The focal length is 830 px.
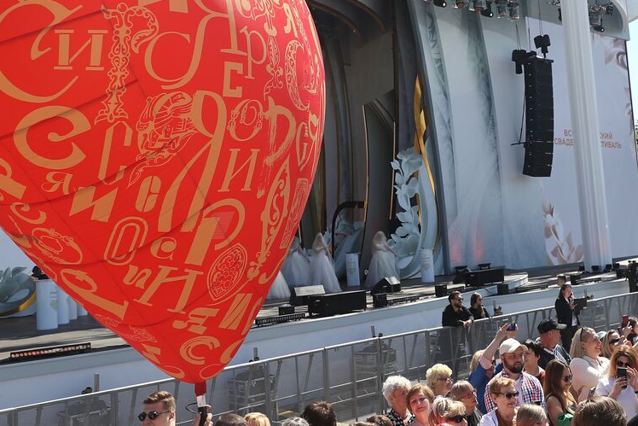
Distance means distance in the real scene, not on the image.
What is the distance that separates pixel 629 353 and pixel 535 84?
19.8m

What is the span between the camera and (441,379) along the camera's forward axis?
5447 millimetres

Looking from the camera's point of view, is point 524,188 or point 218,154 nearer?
point 218,154

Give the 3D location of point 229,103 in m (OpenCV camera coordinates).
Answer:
(-0.28, -0.35, 2.68)

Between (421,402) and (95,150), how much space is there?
2.90 metres

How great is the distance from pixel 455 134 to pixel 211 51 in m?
20.9

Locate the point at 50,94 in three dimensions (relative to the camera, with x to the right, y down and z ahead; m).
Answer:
(-0.80, -0.36, 2.59)

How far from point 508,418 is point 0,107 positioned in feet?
11.2

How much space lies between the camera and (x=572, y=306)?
37.7 ft

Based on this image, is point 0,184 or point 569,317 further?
point 569,317

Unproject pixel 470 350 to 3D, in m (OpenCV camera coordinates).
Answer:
(1.97, 1.78, 10.75)

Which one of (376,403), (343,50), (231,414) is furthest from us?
(343,50)

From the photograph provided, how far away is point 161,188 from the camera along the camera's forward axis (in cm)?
266

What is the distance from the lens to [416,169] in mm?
22313

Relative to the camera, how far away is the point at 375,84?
25694 mm

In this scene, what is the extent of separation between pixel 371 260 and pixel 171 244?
63.5ft

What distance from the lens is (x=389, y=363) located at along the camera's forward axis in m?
9.84

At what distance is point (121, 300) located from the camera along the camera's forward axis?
2.86 metres

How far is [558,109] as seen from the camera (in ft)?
83.8

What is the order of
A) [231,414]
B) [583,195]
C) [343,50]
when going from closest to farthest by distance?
[231,414], [583,195], [343,50]

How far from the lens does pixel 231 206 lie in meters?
2.77

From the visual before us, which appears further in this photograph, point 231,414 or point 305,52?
point 231,414

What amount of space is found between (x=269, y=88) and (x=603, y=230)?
21150mm
